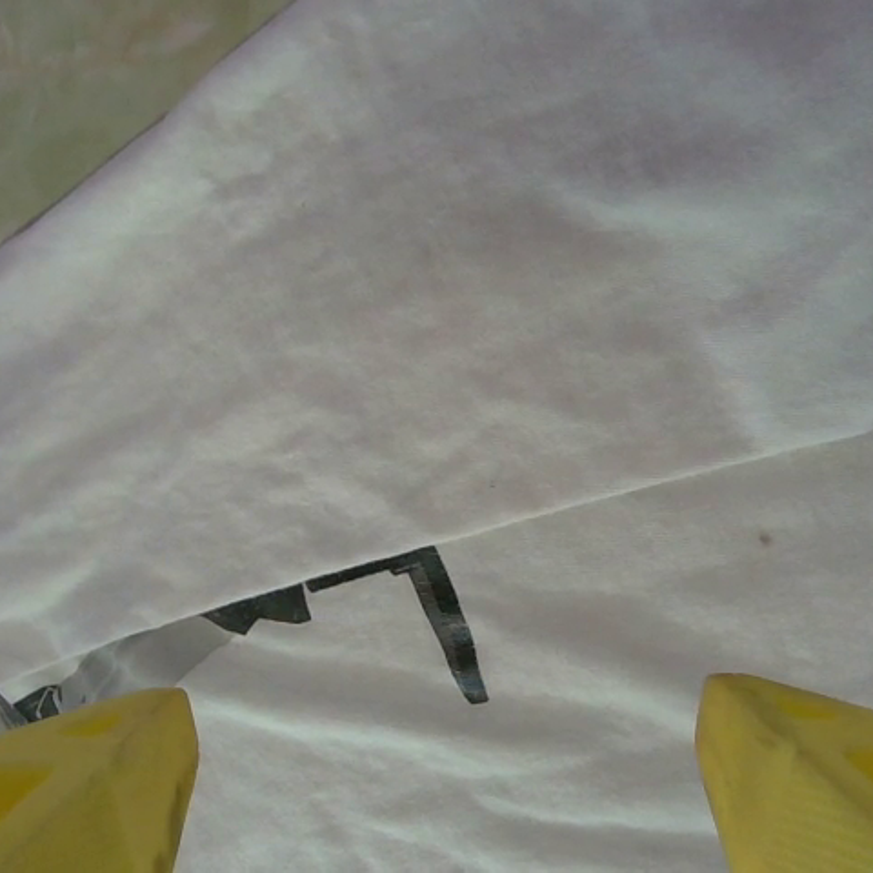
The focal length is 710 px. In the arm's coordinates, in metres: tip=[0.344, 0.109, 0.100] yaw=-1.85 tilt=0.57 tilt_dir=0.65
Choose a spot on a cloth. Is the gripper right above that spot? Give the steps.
Cloth: pixel (453, 271)
Going straight down, the gripper lands at: (607, 551)
Offset right in the image ≈ -0.037 m
Offset up in the image ≈ 0.067 m
Image right, in the arm's axes = (cos(yaw), sin(yaw)) = (cos(-1.85), sin(-1.85)) = (-0.276, -0.961)
Image up, in the arm's axes = (-sin(yaw), cos(yaw)) = (0.961, -0.276)
Move = offset right × image right + offset up × image up = -0.037 × (-0.276, -0.961) + 0.067 × (0.961, -0.276) = (0.075, 0.017) m
New position = tip + move = (0.344, 0.109) + (0.075, 0.017) = (0.419, 0.126) m
Distance to move = √(0.075² + 0.017²) = 0.077 m
Lined up (within 0.02 m)? 0.077 ≥ 0.02, so no
